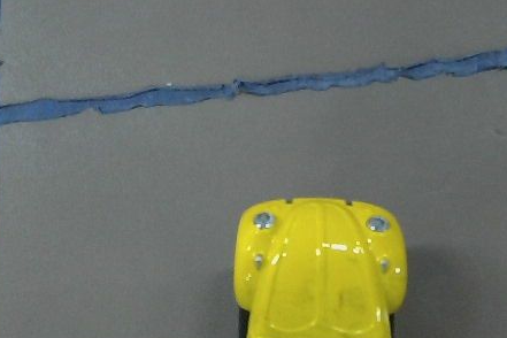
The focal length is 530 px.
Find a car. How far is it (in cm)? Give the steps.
Pixel: (321, 261)
Edge pixels: (235, 291), (405, 291)
Apparent span = 405 − 235 = 170 px
True span ≈ 4.5 cm
Distance from the camera = focal length × true span / apparent span = 530 × 4.5 / 170 = 14.0 cm
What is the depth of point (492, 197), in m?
0.197
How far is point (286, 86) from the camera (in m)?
0.215
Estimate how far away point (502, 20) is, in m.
0.211
